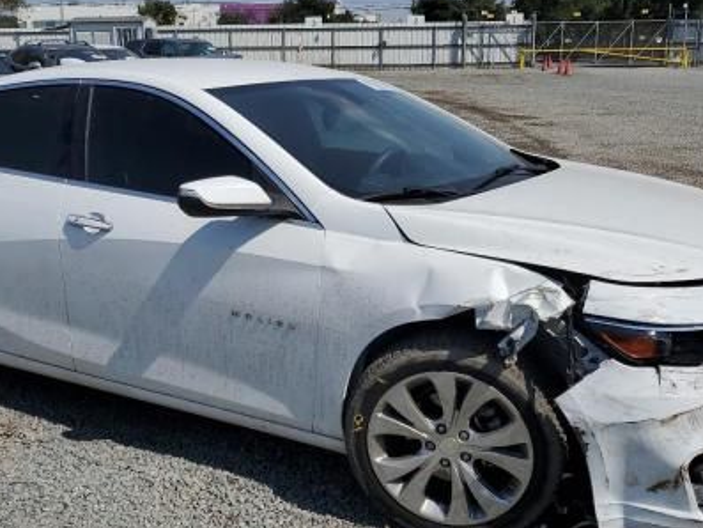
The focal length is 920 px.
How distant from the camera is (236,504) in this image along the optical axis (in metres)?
3.39

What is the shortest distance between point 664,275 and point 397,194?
100 centimetres

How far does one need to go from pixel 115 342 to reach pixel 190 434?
1.89 ft

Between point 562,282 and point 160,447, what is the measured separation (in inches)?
74.9

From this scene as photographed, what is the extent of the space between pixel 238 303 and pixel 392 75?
129 ft

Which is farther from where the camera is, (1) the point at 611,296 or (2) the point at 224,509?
(2) the point at 224,509

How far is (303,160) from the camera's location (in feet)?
11.2

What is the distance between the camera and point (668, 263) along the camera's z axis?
9.41 feet

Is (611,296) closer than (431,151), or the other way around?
(611,296)

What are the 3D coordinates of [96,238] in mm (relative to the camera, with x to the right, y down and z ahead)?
(-1021, -102, 3670)

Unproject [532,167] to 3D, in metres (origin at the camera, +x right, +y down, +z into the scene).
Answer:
(0.81, -0.43, 4.16)

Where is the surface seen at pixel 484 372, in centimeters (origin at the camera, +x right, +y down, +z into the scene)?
(42, 35, 292)

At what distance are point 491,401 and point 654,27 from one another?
165 feet

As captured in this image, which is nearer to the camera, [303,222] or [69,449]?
[303,222]

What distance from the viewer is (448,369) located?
2964mm

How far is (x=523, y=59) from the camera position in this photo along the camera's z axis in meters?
46.7

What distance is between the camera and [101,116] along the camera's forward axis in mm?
3859

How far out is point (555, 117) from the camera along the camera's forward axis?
59.8 ft

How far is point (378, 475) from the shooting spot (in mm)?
3153

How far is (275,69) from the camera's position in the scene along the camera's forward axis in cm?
418

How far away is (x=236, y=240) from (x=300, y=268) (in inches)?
11.5
